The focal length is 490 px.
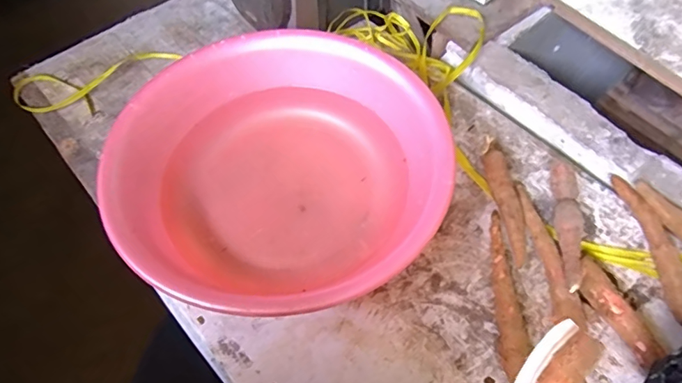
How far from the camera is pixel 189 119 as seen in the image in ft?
2.299

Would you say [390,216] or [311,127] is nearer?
[390,216]

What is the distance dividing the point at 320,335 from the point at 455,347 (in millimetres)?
161

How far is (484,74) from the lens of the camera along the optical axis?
31.82 inches

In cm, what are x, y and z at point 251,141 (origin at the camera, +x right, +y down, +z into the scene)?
(-12.9, -7.1, 70.4)

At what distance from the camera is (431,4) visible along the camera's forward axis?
867mm

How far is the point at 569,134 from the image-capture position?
0.733 meters

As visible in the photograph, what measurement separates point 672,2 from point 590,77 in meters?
0.476

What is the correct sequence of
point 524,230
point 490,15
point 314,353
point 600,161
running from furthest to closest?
point 490,15 → point 600,161 → point 524,230 → point 314,353

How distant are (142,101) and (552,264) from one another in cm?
57.1

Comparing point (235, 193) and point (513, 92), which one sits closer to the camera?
point (235, 193)

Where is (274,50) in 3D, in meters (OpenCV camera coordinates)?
(-0.096, -0.204, 0.712)

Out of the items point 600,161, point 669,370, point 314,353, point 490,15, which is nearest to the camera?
point 669,370

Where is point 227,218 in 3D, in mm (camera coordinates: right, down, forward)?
(-150, 36, 646)

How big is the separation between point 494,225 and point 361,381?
0.271 m

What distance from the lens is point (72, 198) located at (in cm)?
148.1

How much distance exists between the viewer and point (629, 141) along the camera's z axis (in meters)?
0.720

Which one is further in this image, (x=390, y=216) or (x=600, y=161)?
(x=600, y=161)

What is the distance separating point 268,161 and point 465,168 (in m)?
0.282

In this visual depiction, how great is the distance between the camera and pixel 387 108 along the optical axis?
689 millimetres

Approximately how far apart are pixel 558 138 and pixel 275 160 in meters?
0.427

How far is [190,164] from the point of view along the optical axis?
0.670 m

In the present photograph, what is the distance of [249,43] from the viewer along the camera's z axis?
0.709 m
